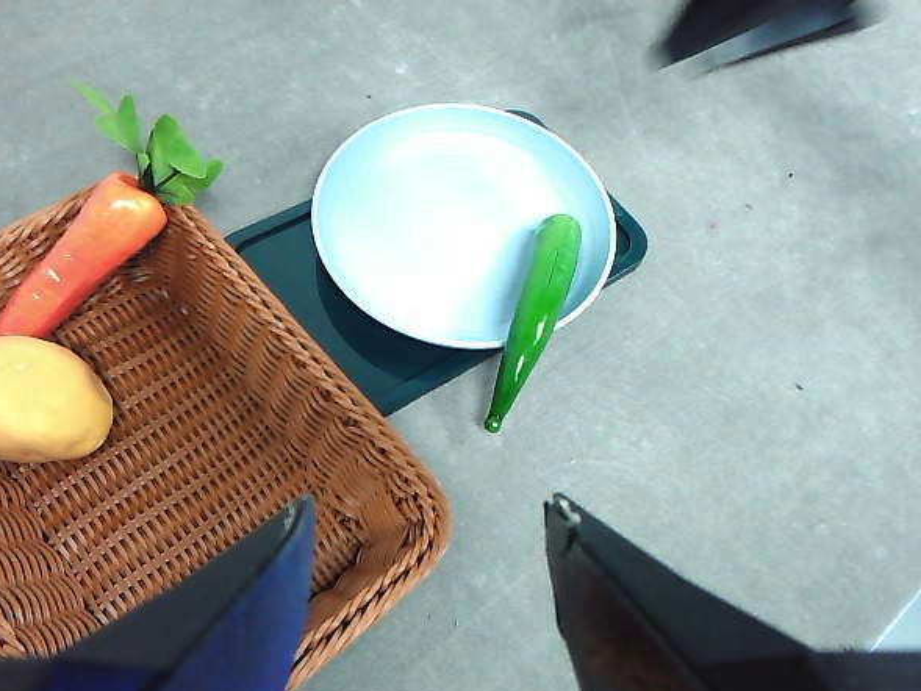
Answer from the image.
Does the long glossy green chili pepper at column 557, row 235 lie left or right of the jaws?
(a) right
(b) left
a
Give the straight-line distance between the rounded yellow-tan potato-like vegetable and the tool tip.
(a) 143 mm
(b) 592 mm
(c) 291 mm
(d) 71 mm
c
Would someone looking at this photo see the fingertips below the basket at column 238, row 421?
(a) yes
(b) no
a
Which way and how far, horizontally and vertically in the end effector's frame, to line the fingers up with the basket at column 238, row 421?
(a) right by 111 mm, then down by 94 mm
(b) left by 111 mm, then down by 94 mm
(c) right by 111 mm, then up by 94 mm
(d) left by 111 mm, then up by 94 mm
b
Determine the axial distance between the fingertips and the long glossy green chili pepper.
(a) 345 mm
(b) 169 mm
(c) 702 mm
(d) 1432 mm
a
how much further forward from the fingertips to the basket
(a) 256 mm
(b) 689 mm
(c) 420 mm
a
